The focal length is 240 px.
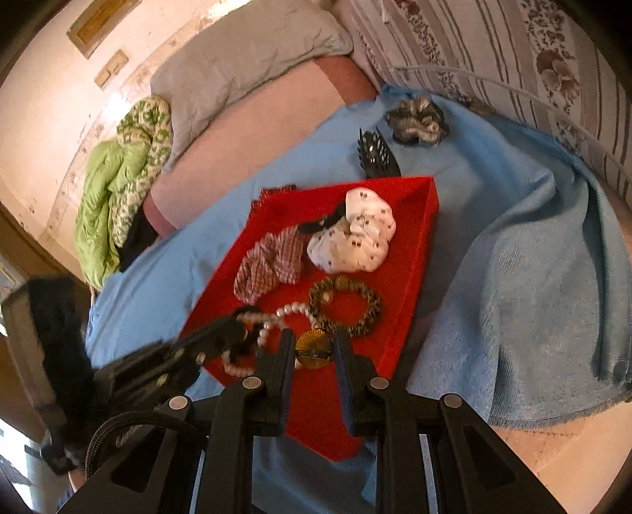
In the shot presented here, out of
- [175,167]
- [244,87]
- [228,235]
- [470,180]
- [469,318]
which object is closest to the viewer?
[469,318]

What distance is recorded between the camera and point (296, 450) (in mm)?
151

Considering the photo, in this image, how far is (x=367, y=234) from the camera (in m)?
0.200

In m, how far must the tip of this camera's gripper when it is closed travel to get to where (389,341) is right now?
0.044

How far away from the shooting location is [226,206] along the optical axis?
0.535 metres

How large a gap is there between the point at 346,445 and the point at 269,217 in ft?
1.002

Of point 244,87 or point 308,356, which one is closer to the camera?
point 308,356

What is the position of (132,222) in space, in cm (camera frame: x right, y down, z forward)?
(-63.4, -17.8, 67.6)

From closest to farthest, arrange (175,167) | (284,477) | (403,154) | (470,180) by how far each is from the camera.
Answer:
(284,477) < (470,180) < (403,154) < (175,167)

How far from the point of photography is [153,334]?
1.261 ft

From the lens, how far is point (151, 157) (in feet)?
1.833

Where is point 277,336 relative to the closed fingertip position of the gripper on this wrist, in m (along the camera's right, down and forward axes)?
(-0.033, 0.023, 0.092)

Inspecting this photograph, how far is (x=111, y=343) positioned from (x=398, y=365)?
0.724 m

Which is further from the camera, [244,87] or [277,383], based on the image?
[244,87]

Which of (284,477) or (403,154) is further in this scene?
(403,154)

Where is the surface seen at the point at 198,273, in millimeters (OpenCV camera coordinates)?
(-204, 1, 405)

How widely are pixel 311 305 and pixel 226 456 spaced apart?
16.1cm

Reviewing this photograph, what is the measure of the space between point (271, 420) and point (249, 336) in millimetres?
171

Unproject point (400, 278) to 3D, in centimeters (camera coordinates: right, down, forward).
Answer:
(7.3, 0.5, 19.0)

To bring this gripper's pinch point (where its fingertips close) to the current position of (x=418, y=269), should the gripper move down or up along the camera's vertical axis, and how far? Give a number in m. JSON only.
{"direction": "up", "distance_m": 0.039}

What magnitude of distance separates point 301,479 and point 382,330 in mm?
132

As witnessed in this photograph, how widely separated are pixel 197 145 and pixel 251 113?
6.96 inches

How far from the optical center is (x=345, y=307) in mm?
201

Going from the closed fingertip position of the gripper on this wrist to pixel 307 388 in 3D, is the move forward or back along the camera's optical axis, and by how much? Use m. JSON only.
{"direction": "forward", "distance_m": 0.048}

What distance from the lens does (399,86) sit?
0.425 metres

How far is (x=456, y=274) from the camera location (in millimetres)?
139

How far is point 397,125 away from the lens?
27.8 cm
